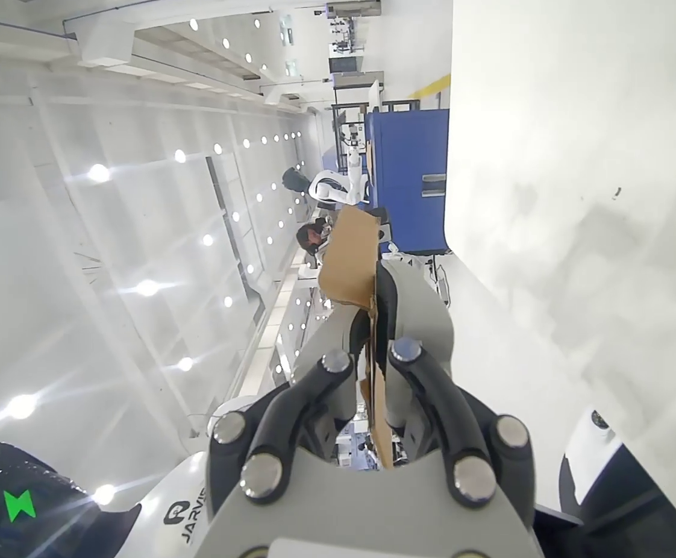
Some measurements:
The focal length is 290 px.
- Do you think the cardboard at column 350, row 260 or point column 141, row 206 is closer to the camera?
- The cardboard at column 350, row 260.
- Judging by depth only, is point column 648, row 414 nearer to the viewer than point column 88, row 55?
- Yes.
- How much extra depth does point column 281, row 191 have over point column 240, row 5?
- Approx. 381 cm.
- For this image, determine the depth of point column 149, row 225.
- Approx. 430 cm.
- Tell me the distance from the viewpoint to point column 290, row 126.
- Approx. 762 cm.
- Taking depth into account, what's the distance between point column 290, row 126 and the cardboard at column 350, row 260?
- Approx. 855 cm.
